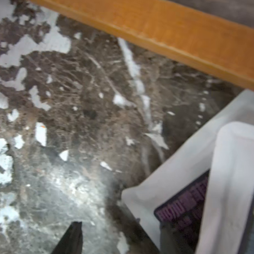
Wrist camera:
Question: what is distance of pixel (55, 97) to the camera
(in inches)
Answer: about 4.9 in

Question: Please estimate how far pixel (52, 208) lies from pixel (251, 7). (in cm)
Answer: about 16.1 cm

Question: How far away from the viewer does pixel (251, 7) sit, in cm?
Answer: about 10.0 cm

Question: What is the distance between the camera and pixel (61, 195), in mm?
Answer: about 123 mm

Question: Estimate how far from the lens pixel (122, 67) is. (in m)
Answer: about 0.115 m

